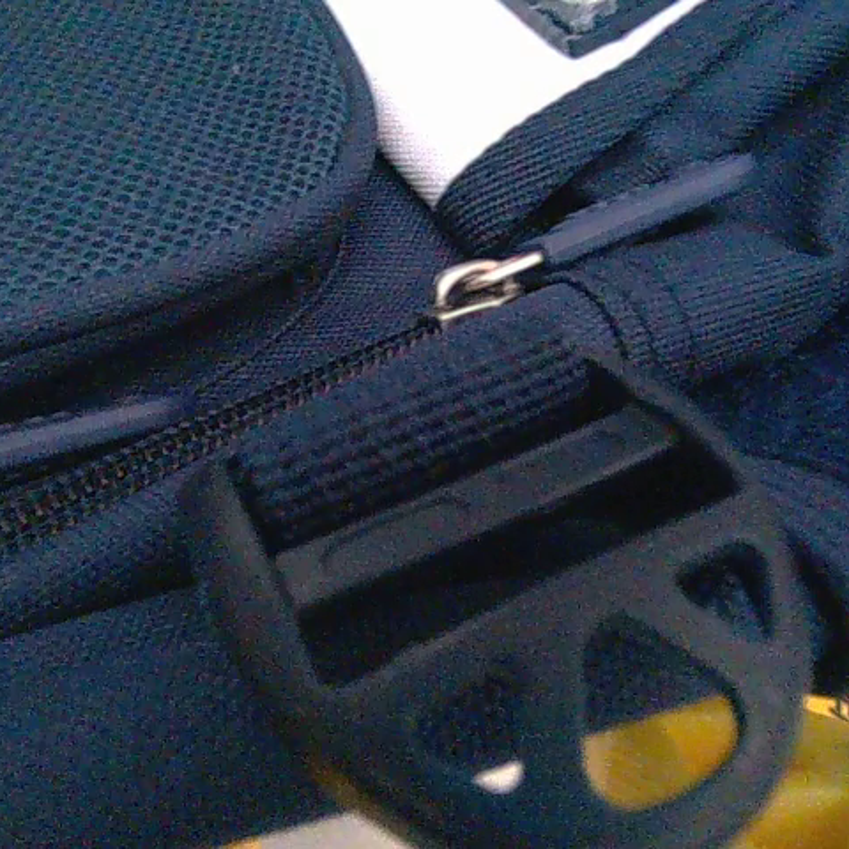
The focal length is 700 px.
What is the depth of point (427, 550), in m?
0.07
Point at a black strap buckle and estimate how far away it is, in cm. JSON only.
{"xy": [354, 717], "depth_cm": 5.8}
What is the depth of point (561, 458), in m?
0.08
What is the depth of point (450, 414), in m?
0.08
